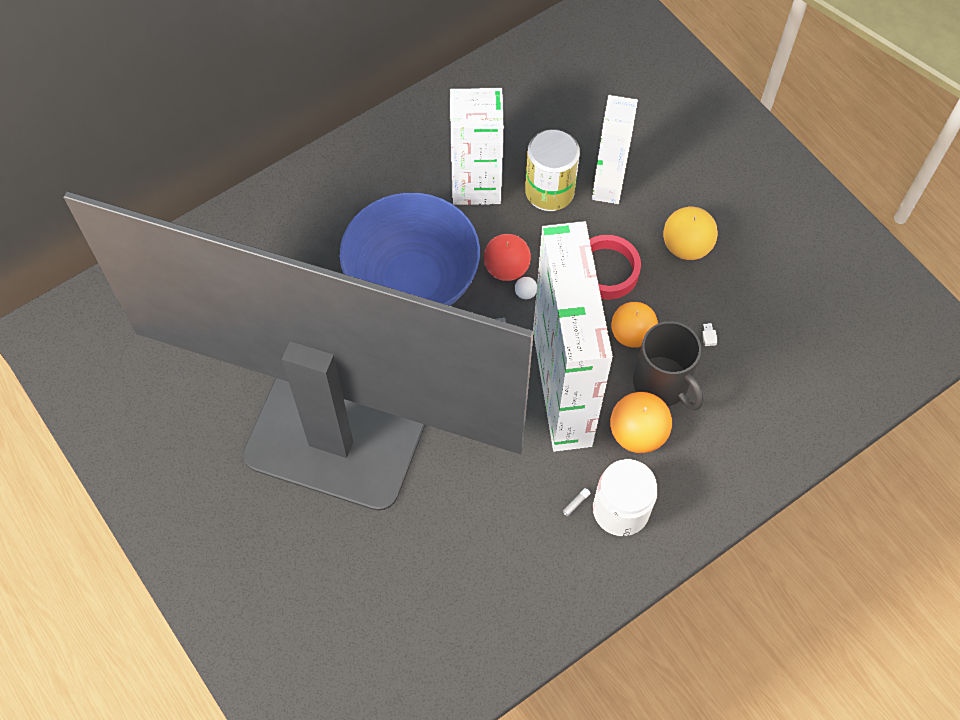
A string stretched from the ball at column 526, row 288 to point column 475, row 70 would measure 0.4 metres.
The camera depth at the USB stick at column 709, row 335 is 1.8 metres.
Measured from the camera, the ball at column 526, row 288 is 1.8 metres away.
